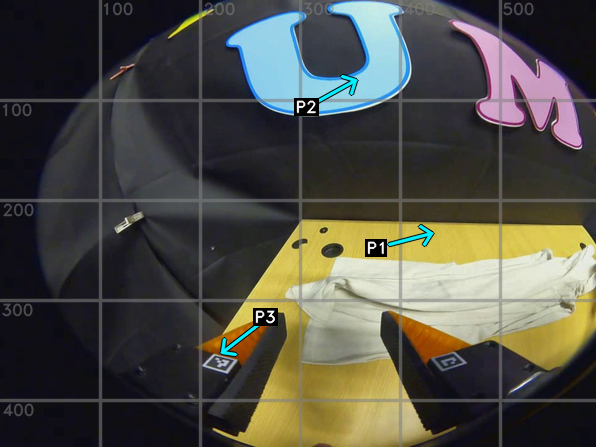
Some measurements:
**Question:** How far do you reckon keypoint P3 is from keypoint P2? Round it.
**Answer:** Roughly 39 centimeters.

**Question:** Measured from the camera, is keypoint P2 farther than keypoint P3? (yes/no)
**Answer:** Yes.

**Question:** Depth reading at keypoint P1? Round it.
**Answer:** Roughly 42 centimeters.

